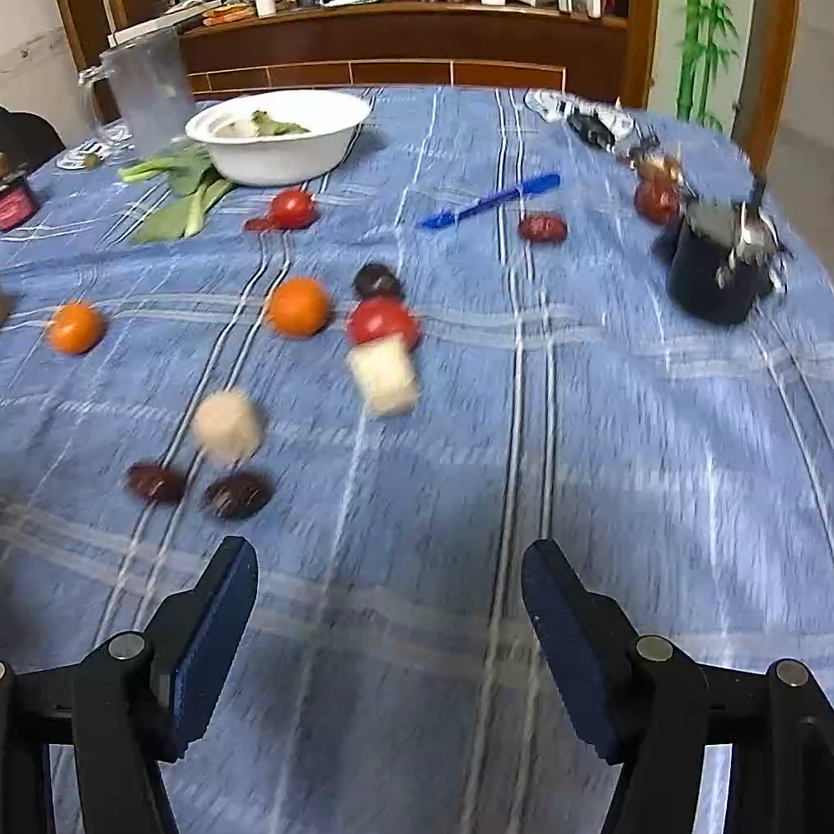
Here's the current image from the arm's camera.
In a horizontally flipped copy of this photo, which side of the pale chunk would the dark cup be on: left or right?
left
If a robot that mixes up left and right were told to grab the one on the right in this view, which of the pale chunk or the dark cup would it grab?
the pale chunk
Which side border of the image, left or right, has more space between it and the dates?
right
